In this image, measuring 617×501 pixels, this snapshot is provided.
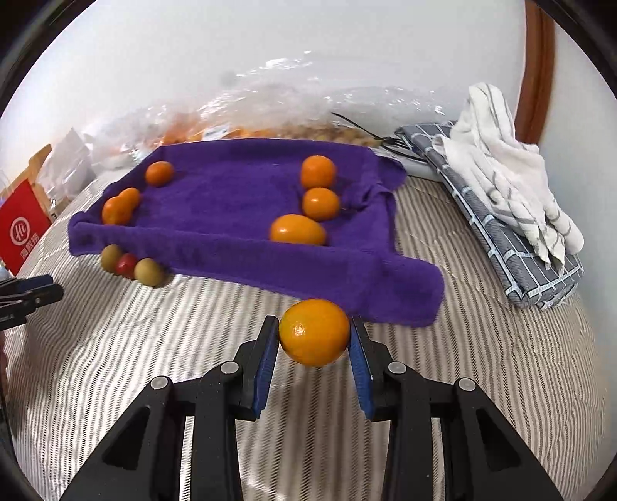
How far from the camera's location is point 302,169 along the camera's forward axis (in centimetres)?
23.4

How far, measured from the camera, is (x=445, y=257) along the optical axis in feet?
0.659

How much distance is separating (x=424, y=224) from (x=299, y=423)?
0.723ft

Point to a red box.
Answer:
(23, 227)

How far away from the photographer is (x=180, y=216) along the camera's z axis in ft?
0.732

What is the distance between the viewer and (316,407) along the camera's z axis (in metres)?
0.117

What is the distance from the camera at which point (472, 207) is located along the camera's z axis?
20.5 centimetres

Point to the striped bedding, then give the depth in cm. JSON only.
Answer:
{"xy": [116, 347], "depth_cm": 12.6}

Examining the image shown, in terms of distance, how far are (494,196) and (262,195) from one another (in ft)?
0.837

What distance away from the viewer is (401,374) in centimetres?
7.1

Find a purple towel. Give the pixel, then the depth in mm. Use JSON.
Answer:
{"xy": [231, 200], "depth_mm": 241}

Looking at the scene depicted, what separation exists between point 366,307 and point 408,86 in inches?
15.76

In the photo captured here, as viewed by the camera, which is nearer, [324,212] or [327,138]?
[324,212]

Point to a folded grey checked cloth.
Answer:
(521, 251)

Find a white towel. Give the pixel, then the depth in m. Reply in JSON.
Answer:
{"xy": [501, 162], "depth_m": 0.189}

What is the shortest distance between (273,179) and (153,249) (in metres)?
0.163

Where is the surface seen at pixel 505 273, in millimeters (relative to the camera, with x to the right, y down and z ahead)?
(180, 11, 169)

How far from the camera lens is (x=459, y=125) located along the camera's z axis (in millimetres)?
292

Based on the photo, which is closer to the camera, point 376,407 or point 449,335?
point 376,407

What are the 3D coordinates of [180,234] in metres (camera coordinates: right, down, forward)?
(-0.098, -0.020, 0.156)

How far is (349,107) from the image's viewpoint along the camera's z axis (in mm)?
298

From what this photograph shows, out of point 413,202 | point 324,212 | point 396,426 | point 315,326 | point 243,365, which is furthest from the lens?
point 413,202
